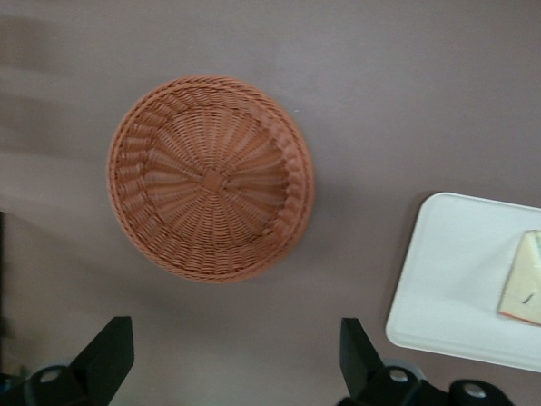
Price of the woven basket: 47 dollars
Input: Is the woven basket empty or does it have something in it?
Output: Empty
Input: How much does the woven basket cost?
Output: 47 dollars
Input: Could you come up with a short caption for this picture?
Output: Tabletop seen from a robot gripper
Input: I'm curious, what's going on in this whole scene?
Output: A round, reddish-brown woven basket sits on a plain greyish surface, seen from above. To the right is a white rectangular tray or board with a pale, wedge-like item on it, partly cut off by the edge of the photo. Two black gripper fingers reach in from the bottom.
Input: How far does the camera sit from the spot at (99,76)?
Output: 0.518 m.
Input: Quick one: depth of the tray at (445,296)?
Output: 0.562 m.
